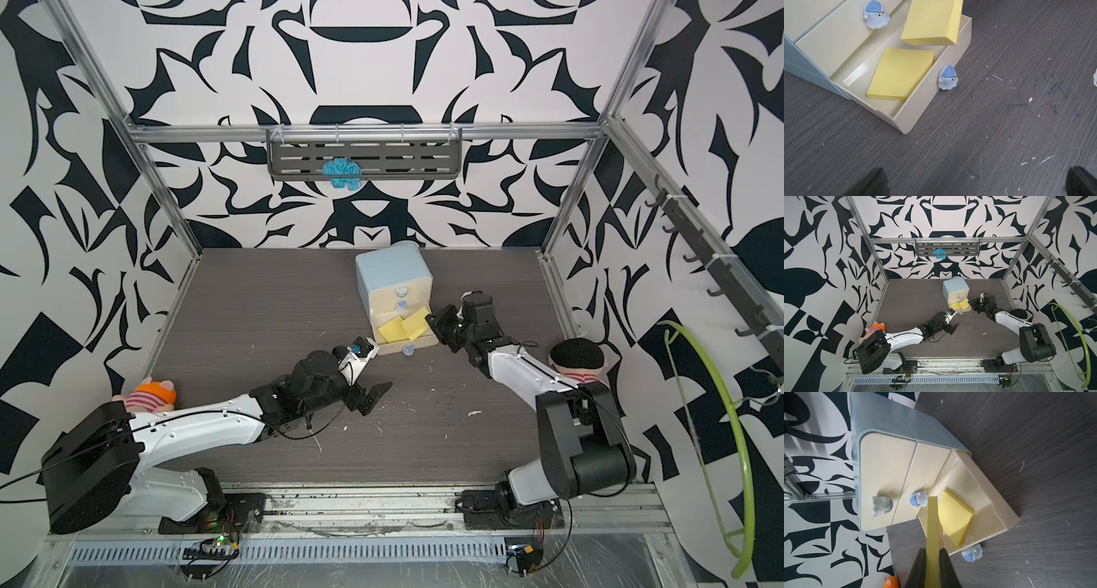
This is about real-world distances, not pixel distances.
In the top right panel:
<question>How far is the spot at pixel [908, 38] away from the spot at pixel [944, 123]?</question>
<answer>It's about 112 mm.</answer>
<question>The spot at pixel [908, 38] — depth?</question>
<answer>It's roughly 207 mm from the lens.</answer>
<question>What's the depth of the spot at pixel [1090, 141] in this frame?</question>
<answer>The spot at pixel [1090, 141] sits about 221 mm away.</answer>
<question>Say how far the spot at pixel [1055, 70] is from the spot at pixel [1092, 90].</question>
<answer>Just about 57 mm.</answer>
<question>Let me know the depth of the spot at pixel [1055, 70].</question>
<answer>Close to 273 mm.</answer>
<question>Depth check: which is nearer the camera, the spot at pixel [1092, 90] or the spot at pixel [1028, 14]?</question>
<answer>I'd say the spot at pixel [1092, 90].</answer>
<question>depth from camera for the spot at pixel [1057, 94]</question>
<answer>It's roughly 255 mm from the lens.</answer>
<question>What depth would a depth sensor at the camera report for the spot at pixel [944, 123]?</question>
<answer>Maybe 260 mm.</answer>
